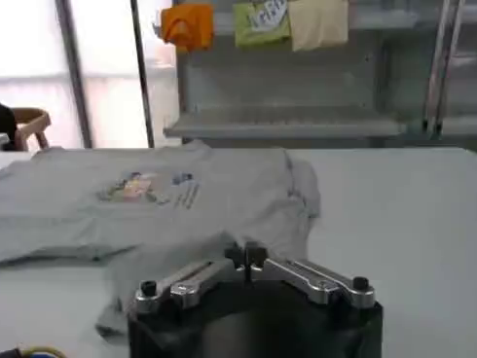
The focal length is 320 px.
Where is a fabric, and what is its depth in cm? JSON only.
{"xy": [317, 17], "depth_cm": 105.7}
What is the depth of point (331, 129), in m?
1.17
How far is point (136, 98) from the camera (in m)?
1.83
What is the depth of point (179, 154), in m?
0.67
